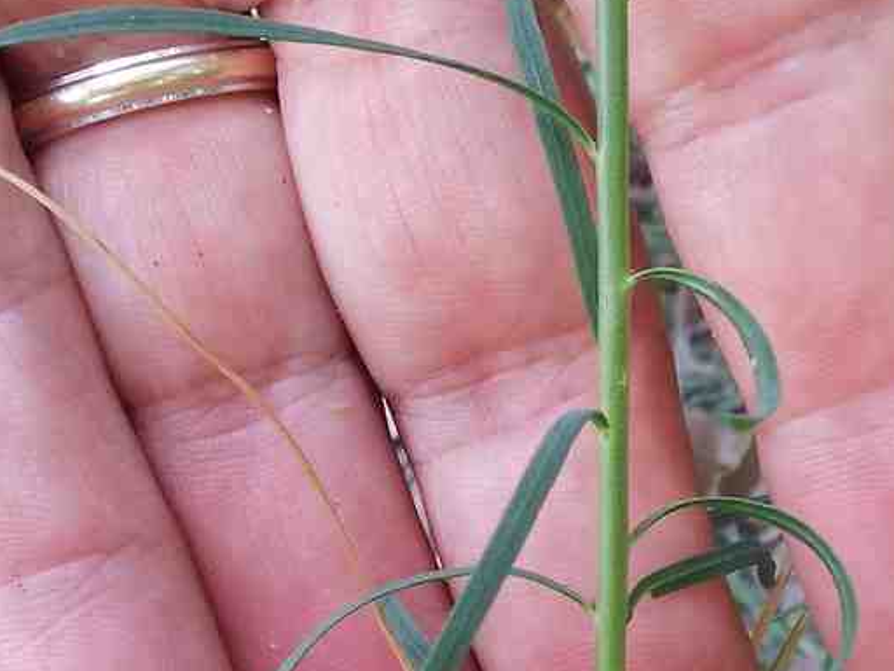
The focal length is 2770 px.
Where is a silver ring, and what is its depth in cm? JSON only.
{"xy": [144, 86], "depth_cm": 23.4}
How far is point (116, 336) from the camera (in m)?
0.238
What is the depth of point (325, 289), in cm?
23.6
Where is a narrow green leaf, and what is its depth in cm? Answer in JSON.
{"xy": [231, 30], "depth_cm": 16.6}
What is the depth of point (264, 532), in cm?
23.8
